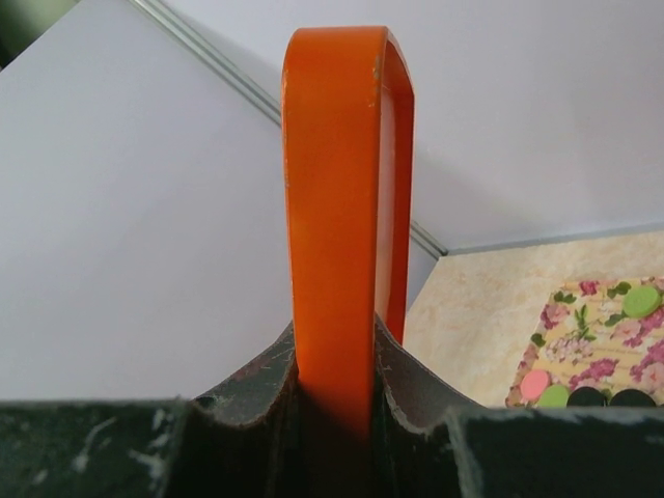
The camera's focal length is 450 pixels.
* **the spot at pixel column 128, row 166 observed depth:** 0.889 metres
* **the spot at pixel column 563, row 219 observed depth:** 0.730 metres
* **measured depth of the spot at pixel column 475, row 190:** 0.821 metres
